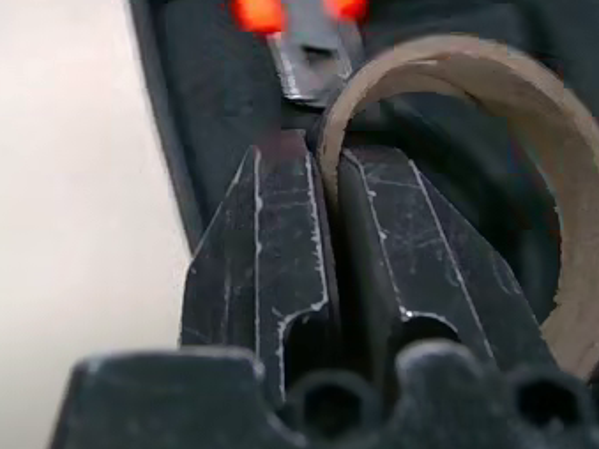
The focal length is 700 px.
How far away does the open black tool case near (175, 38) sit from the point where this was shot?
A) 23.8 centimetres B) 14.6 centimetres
B
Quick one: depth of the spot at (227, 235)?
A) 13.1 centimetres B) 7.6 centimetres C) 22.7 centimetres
B
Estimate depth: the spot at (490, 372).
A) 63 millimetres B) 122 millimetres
A
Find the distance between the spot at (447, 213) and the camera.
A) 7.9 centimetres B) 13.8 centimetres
A
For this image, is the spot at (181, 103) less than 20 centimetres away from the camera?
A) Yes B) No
A
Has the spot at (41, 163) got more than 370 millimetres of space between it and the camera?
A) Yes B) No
B
